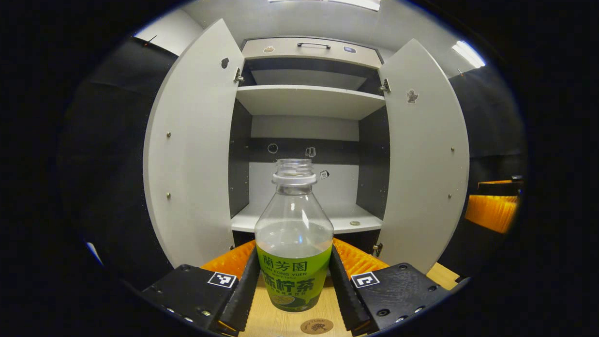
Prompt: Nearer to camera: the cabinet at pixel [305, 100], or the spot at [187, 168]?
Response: spot at [187, 168]

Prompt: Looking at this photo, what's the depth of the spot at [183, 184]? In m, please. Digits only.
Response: 0.19

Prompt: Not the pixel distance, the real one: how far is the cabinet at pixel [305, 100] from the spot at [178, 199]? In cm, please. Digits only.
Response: 46

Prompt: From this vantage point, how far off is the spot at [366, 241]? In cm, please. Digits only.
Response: 46

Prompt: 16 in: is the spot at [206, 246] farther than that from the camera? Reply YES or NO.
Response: NO

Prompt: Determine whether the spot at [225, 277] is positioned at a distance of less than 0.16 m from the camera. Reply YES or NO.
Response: YES

